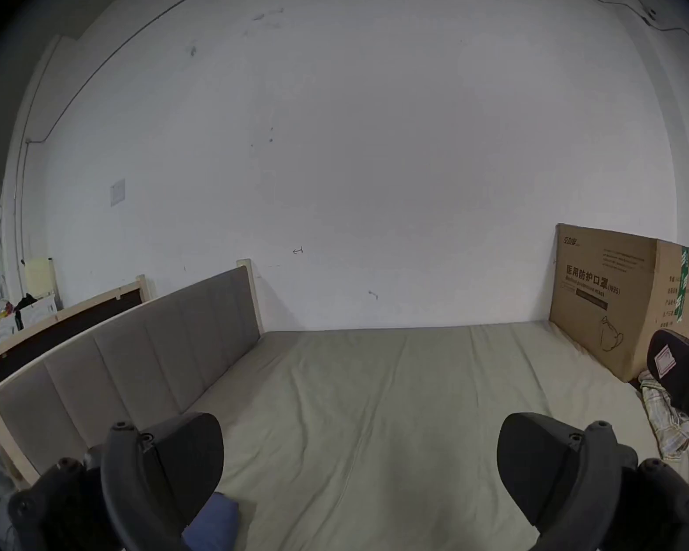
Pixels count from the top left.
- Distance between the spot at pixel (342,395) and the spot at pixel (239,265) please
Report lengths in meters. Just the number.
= 0.809
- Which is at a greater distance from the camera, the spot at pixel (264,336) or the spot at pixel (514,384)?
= spot at pixel (264,336)
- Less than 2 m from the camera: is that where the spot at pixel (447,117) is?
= Yep.
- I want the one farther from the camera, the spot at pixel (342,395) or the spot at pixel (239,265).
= spot at pixel (239,265)
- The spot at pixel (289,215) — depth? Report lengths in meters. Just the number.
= 1.102
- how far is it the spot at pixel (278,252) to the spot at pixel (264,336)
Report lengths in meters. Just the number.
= 0.414
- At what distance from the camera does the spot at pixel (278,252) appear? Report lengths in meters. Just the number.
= 1.148
